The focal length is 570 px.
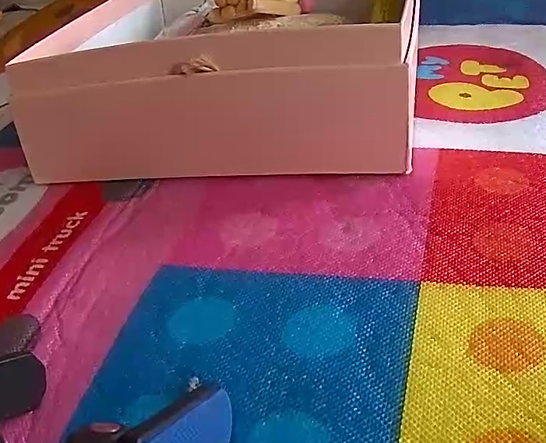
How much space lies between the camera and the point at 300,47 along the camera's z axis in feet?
0.754

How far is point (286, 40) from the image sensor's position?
0.753 feet

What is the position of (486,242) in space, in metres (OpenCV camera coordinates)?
(0.079, 0.008, 0.206)

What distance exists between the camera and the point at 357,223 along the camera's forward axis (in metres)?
0.227

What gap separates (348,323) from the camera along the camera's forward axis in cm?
18.3

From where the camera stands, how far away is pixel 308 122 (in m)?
0.246

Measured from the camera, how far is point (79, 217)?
0.873 ft

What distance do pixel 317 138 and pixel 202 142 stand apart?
0.175 ft

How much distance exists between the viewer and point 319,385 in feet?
0.536

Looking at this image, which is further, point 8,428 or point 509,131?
point 509,131

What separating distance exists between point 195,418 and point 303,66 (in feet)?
0.521

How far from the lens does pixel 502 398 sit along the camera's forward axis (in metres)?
0.147

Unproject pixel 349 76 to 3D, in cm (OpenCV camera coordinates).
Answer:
(2.9, -5.9, 23.1)

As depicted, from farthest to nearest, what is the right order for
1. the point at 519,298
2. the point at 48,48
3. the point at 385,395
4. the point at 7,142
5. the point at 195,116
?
the point at 7,142 → the point at 48,48 → the point at 195,116 → the point at 519,298 → the point at 385,395

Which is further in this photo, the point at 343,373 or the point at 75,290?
the point at 75,290

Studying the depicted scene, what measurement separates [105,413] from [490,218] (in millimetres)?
158

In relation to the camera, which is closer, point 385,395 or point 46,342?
point 385,395

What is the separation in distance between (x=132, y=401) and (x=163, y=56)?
0.146m

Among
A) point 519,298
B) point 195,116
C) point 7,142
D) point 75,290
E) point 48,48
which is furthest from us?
point 7,142

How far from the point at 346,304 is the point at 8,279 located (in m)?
0.148

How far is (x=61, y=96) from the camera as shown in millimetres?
265

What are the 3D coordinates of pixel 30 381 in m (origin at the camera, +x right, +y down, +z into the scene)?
(-0.079, 0.048, 0.169)

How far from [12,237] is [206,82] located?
11.8 centimetres
